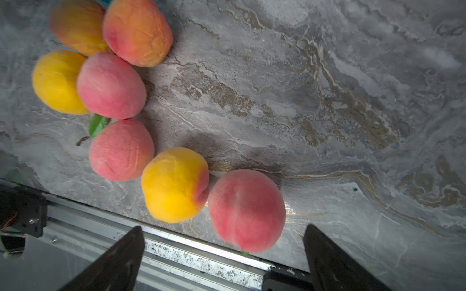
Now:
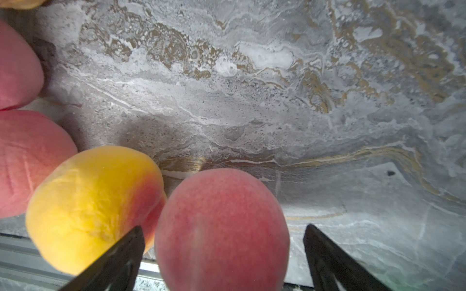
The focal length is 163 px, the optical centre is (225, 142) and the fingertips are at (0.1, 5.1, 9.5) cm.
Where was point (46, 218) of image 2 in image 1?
[159, 178]
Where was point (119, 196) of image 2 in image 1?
[193, 174]
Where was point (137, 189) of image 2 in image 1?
[201, 173]
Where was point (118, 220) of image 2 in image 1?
[192, 186]
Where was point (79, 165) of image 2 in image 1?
[173, 154]
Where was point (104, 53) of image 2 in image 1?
[184, 94]
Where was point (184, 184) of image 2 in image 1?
[227, 174]
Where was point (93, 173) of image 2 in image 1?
[182, 159]
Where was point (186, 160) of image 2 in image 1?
[223, 165]
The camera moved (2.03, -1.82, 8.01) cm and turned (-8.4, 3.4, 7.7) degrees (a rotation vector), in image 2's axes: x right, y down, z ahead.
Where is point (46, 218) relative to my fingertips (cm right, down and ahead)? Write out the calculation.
In image 1: (159, 178)
Lens distortion: small
Corrected for the turn = (159, 178) rotated by (8.4, -3.4, -7.7) degrees = (153, 163)
Shift in x = 153 − 46 = 107 px
Pixels from centre = 153 − 225 = -72 px
Depth = (focal length × move right − pixels from centre × move ahead) ÷ shift = (163 × 2.03 − (-72) × 8.01) ÷ 107 = (330.89 − (-576.72)) ÷ 107 = 907.61 ÷ 107 = 8.5 cm
Right of the camera ≈ -9.3 cm
Down from the camera ≈ 3.7 cm
From the fingertips = (right, down, depth) − fingertips = (-9.3, 3.7, 8.5) − (0.1, 5.1, 9.5) = (-9.4, -1.4, -1.0) cm
Between the fingers? no
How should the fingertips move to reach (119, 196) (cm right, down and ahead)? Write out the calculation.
In image 1: (193, 174)
Lens distortion: small
Corrected for the turn = (193, 174) rotated by (8.4, -3.4, -7.7) degrees = (187, 155)
Shift in x = 187 − 119 = 68 px
Pixels from centre = 187 − 225 = -38 px
Depth = (focal length × move right − pixels from centre × move ahead) ÷ shift = (163 × 2.03 − (-38) × 8.01) ÷ 68 = (330.89 − (-304.38)) ÷ 68 = 635.27 ÷ 68 = 9.3 cm
Right of the camera ≈ -6.1 cm
Down from the camera ≈ 2.9 cm
From the fingertips = (right, down, depth) − fingertips = (-6.1, 2.9, 9.3) − (0.1, 5.1, 9.5) = (-6.2, -2.2, -0.2) cm
Between the fingers? no
